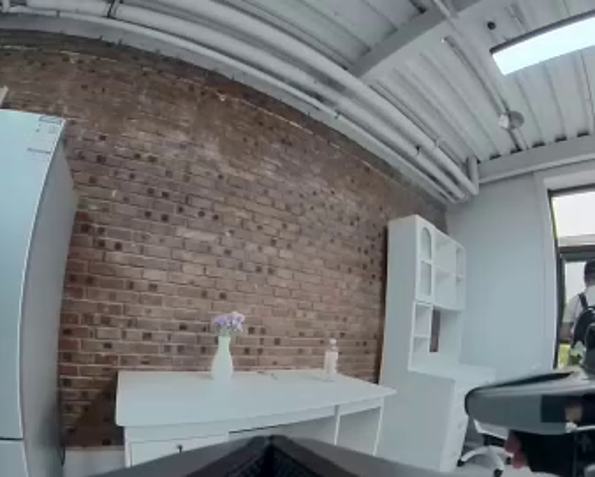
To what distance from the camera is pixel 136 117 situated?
1.254 metres

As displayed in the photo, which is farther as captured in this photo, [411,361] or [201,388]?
[411,361]

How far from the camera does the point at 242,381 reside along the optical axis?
3.511ft

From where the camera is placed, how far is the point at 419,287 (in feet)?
6.252

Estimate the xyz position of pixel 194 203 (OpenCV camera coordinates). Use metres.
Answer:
(-0.525, -0.196, 1.341)

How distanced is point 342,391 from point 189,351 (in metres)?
0.763

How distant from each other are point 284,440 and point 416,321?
80.97 inches

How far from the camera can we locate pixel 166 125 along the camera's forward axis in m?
1.342

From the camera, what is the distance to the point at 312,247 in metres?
1.741

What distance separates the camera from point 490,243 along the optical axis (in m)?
2.550

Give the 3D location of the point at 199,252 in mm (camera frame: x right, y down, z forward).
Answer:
(-492, 59, 1299)

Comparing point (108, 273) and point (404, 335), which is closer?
point (108, 273)

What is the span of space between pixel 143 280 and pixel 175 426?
0.727 metres

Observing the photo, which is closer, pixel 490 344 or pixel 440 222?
pixel 490 344

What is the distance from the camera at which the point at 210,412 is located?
638 millimetres

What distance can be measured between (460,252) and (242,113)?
7.461 feet

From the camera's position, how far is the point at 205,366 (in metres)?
1.170

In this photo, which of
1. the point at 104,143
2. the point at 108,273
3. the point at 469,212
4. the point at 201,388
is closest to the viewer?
the point at 201,388

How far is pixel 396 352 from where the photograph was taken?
1.773 m

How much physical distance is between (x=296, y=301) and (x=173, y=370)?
815 mm

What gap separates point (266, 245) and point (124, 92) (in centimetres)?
116.3

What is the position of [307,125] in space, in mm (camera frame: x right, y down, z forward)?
(76, -821, 1957)

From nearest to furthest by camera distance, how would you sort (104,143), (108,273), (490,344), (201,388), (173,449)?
(173,449) → (201,388) → (108,273) → (104,143) → (490,344)
